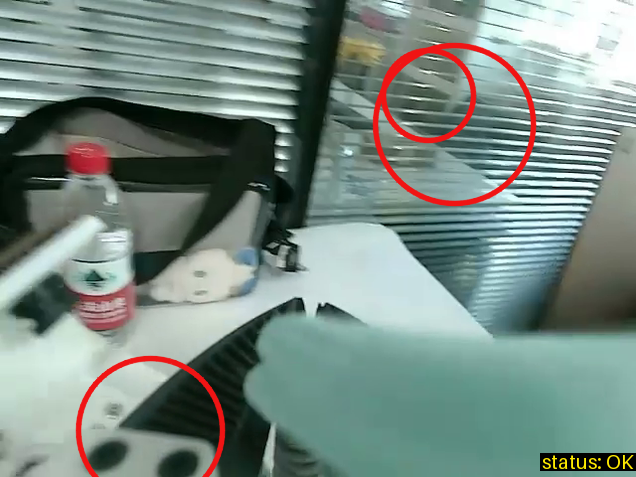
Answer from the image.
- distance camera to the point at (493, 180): 95.3 cm
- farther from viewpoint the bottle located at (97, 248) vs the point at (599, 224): the point at (599, 224)
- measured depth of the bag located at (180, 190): 47.4 cm
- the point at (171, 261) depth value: 51.0 cm
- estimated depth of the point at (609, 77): 92.1 cm
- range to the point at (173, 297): 54.9 cm
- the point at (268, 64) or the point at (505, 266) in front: the point at (268, 64)
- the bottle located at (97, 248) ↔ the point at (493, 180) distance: 78.9 cm
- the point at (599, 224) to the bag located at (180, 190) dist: 100.0 cm
